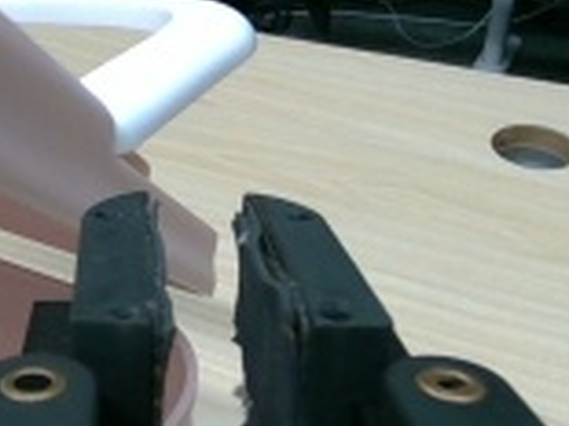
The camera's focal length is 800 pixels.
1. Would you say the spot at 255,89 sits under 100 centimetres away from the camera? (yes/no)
Yes.
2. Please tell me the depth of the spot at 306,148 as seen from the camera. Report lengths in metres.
Looks like 0.518 metres.
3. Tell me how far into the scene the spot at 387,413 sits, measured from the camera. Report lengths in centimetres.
Depth: 6.9 centimetres.
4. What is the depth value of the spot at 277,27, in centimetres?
About 206.5 centimetres.
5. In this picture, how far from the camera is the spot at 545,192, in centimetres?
48.6 centimetres.
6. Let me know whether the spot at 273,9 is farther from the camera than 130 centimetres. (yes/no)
Yes.
